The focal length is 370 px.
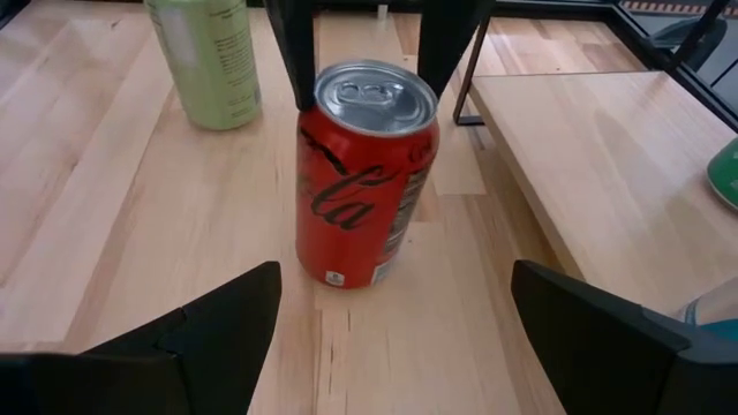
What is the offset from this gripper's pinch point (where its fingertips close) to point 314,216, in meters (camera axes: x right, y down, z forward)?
(-0.037, -0.016, 0.079)

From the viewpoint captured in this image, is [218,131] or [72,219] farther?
[218,131]

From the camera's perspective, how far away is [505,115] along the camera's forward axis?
0.932 ft

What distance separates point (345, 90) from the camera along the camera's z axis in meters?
0.16

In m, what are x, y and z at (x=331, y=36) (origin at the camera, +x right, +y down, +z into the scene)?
(-0.041, -0.199, 0.427)

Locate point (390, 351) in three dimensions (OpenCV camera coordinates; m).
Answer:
(0.013, 0.081, 0.215)

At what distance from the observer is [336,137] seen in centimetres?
15.2

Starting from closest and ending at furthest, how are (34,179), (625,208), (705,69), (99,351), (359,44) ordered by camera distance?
(99,351) < (625,208) < (34,179) < (359,44) < (705,69)

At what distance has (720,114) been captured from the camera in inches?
13.72

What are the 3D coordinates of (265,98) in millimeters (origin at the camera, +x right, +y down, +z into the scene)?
(-94, -104, 349)

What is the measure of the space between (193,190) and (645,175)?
1.047 feet

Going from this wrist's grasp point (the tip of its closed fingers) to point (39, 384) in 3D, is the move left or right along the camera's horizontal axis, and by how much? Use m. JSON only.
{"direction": "left", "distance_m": 0.043}

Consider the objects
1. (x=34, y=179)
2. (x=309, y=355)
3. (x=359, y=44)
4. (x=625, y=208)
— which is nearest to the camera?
(x=309, y=355)

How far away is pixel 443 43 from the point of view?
0.17m

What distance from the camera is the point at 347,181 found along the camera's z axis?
0.16 meters

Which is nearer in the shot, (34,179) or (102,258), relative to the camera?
(102,258)

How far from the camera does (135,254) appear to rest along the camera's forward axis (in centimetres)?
24.1

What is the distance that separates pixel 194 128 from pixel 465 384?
283mm

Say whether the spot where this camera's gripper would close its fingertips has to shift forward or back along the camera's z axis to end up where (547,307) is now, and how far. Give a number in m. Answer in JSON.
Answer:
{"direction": "back", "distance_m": 0.019}

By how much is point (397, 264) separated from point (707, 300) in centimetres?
15.7

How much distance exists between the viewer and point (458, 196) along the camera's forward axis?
0.29m

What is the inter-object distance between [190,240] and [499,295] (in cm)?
20.7

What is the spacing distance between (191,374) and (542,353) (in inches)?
3.12

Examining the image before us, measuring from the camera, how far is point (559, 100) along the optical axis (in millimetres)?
302

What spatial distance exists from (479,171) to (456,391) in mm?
175

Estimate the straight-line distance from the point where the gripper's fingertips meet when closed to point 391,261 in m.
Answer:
0.12

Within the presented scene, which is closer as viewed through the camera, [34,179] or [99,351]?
[99,351]
